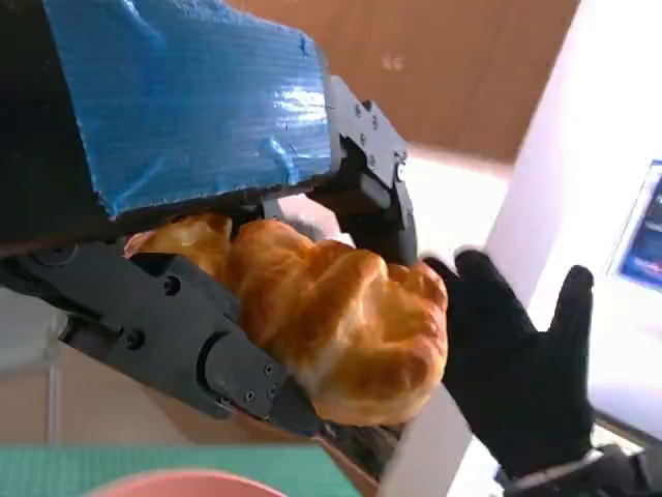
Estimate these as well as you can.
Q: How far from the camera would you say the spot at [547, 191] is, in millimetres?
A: 897 millimetres
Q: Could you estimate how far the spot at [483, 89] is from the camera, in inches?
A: 68.6 inches
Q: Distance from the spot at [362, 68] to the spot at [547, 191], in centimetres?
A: 153.0 centimetres
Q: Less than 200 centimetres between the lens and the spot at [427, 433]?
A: yes
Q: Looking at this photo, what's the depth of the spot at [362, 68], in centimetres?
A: 214.3 centimetres
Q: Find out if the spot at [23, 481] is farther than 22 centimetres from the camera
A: yes
